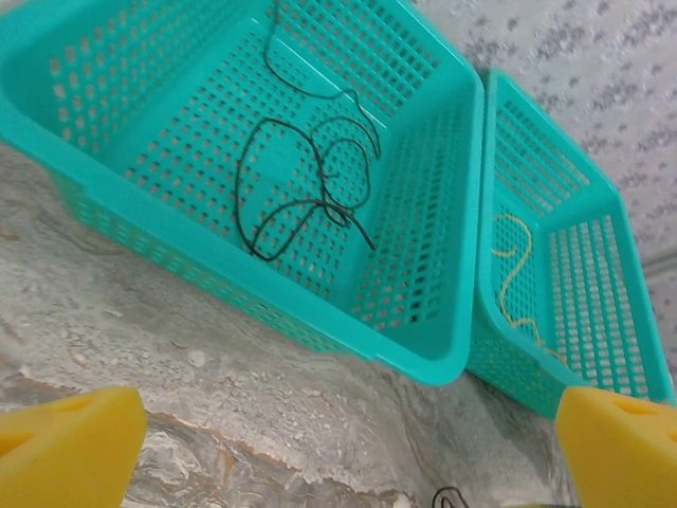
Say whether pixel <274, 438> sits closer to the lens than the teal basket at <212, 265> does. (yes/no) No
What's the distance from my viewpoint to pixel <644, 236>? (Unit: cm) Roughly 74.6 centimeters.
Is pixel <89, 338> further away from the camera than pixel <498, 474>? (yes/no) No
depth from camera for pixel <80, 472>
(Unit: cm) 7.4 centimeters, roughly.
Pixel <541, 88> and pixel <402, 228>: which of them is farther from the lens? My answer is pixel <541, 88>.
